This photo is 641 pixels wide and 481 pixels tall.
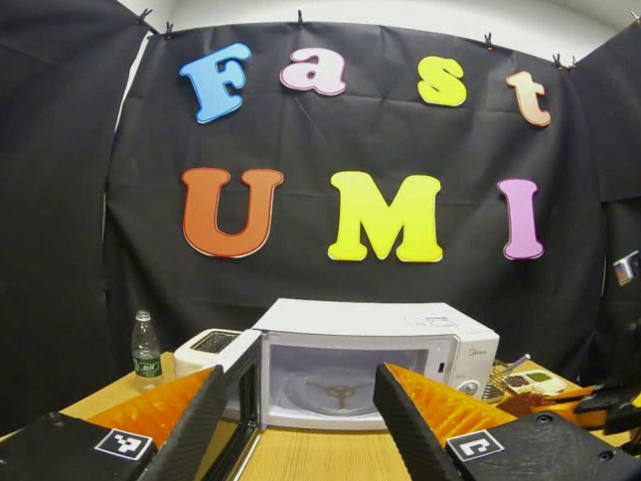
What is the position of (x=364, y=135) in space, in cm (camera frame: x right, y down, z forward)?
(13.4, -35.6, 90.2)

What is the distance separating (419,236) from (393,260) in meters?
0.113

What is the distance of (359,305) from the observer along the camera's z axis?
66.3 centimetres

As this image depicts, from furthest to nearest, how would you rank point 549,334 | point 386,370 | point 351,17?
1. point 351,17
2. point 549,334
3. point 386,370

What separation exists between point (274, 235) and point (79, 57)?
0.890m

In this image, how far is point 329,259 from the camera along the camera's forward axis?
0.880 metres

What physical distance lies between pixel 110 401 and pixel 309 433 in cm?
38.9

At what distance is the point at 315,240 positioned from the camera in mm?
881

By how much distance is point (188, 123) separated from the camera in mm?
895

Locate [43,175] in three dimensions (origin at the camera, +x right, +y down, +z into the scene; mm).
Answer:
(-726, -185, 580)

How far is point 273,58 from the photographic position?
91.9 centimetres

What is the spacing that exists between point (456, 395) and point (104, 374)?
1.070m

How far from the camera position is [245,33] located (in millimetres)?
921

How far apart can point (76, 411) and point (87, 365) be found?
1.447 ft

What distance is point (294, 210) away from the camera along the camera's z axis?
0.887 m

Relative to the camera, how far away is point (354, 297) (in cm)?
87.0

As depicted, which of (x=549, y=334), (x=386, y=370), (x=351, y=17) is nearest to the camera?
(x=386, y=370)

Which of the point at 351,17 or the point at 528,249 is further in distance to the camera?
the point at 351,17

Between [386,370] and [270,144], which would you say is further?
[270,144]

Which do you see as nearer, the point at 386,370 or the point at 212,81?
the point at 386,370

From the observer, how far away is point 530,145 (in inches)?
34.21

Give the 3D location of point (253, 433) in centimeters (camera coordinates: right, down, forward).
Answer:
(-10.7, 36.9, 43.2)

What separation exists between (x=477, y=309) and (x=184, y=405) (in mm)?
925
